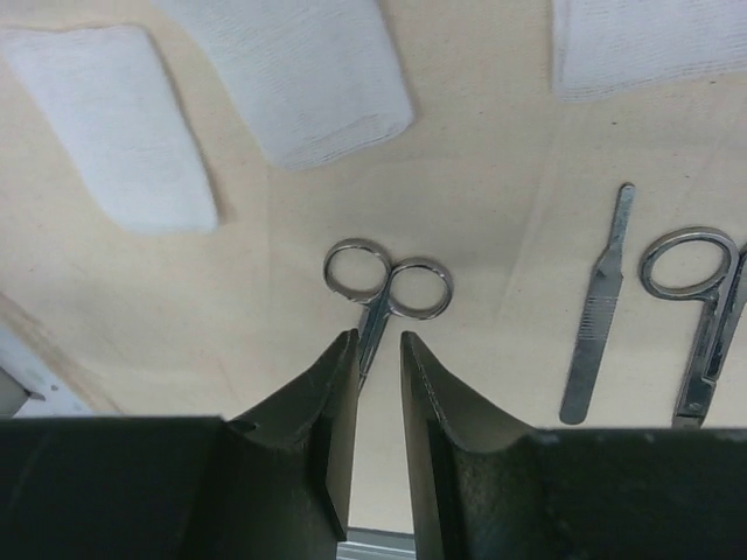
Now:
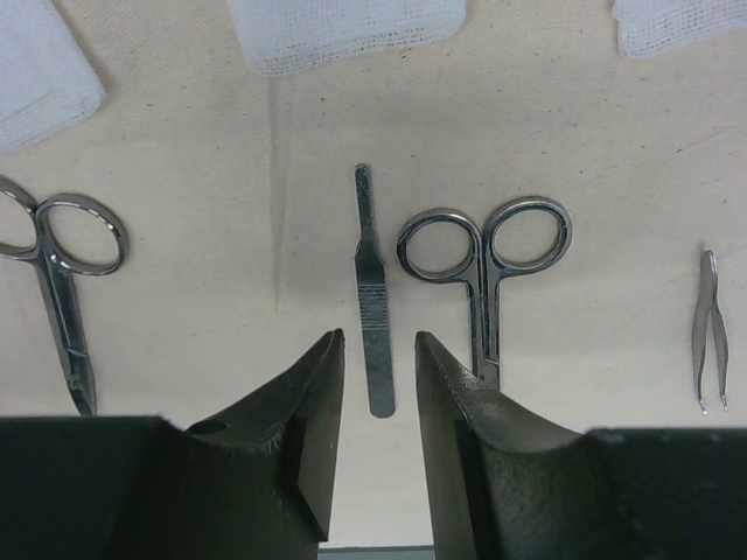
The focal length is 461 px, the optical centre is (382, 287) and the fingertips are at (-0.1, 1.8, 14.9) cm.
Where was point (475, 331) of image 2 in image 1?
[702, 350]
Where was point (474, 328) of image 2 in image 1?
[702, 346]
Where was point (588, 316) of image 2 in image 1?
out of view
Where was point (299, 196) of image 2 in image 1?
[557, 211]
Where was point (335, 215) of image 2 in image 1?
[587, 229]
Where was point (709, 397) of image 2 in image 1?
out of view
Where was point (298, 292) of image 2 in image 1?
[526, 300]
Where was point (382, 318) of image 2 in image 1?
[602, 329]
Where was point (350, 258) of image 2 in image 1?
[588, 270]
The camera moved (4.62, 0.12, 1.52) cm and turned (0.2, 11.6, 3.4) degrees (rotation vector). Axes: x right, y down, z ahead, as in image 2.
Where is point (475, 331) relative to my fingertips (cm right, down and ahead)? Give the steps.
In image 1: (702, 350)
Lens distortion: small
Corrected for the turn = (702, 350) rotated by (-0.2, -11.6, -3.4) degrees = (582, 330)
Disparity in x = 582 - 475 = 107 px
Pixels from centre = 582 - 382 = 200 px
Depth = (focal length × move right - pixels from centre × move ahead) / disparity = (461 × 4.62 - 200 × 1.52) / 107 = (2129.82 - 304) / 107 = 1825.82 / 107 = 17.1 cm
Right of the camera = (x - centre x) × depth / focal length = (475 - 382) × 17.1 / 461 = 3.4 cm
Down from the camera = (y - centre y) × depth / focal length = (331 - 287) × 17.1 / 461 = 1.6 cm
From the fingertips = (right, down, depth) - fingertips = (3.4, 1.6, 17.1) - (-0.1, 1.8, 14.9) = (3.5, -0.2, 2.2) cm
Between the fingers? maybe
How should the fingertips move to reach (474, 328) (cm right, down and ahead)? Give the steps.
In image 1: (702, 346)
Lens distortion: small
Corrected for the turn = (702, 346) rotated by (-0.2, -11.6, -3.4) degrees = (582, 327)
Disparity in x = 582 - 474 = 108 px
Pixels from centre = 582 - 382 = 200 px
Depth = (focal length × move right - pixels from centre × move ahead) / disparity = (461 × 4.62 - 200 × 1.52) / 108 = (2129.82 - 304) / 108 = 1825.82 / 108 = 16.9 cm
Right of the camera = (x - centre x) × depth / focal length = (474 - 382) × 16.9 / 461 = 3.4 cm
Down from the camera = (y - centre y) × depth / focal length = (328 - 287) × 16.9 / 461 = 1.5 cm
From the fingertips = (right, down, depth) - fingertips = (3.4, 1.5, 16.9) - (-0.1, 1.8, 14.9) = (3.5, -0.3, 2.0) cm
Between the fingers? maybe
